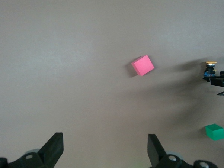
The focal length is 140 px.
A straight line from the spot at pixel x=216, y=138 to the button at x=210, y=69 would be 305 mm long.
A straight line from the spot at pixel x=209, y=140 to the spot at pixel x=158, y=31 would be 571 mm long.
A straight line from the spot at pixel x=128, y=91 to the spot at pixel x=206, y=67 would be 352 mm long.
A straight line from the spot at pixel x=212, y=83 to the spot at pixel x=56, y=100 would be 653 mm long.
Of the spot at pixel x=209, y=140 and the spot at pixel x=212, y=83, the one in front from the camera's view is the spot at pixel x=212, y=83.
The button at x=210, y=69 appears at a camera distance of 596 mm.
